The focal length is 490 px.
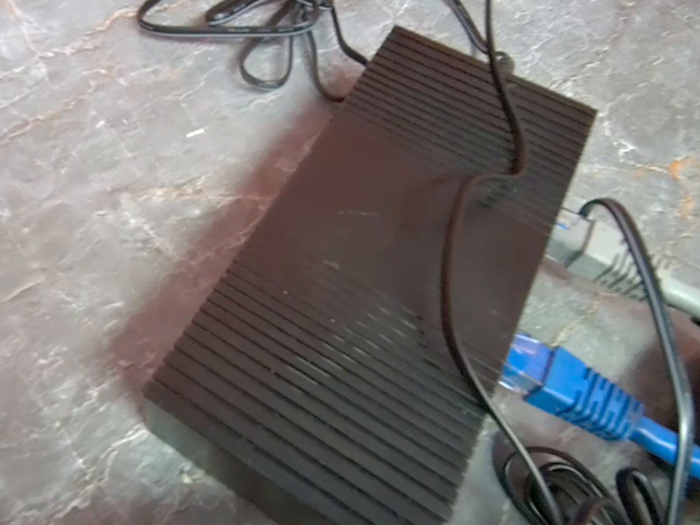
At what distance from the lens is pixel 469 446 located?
11.2cm

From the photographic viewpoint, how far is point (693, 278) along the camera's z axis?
0.21m

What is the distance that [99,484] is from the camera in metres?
0.11

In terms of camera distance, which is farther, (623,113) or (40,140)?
(623,113)

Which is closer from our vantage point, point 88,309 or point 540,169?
point 88,309

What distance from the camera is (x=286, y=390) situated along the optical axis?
0.10 m

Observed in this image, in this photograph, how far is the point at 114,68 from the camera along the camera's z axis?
0.17 metres

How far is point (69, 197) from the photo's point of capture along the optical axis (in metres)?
0.14

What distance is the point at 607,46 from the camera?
26.3 cm

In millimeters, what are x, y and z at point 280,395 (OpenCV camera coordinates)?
(-15, 27, 105)

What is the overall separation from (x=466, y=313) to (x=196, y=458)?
2.86 inches

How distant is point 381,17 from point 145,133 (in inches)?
4.54

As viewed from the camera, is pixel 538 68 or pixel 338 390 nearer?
pixel 338 390

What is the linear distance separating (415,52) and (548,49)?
0.10m

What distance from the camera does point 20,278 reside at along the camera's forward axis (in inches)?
4.81

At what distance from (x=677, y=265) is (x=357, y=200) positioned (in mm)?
131

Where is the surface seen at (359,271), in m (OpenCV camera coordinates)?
(0.001, 0.003, 0.127)
